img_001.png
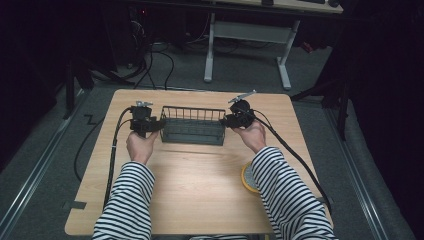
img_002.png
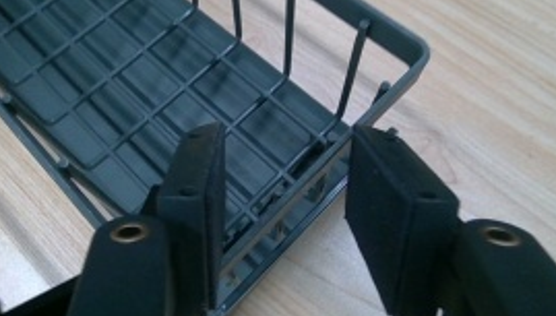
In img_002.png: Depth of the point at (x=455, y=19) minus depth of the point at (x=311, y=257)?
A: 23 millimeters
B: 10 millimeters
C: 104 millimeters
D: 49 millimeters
D
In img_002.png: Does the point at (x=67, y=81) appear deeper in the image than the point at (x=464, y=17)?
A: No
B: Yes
A
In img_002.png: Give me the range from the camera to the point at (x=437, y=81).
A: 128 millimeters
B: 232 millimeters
B
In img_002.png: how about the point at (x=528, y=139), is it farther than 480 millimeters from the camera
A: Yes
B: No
B
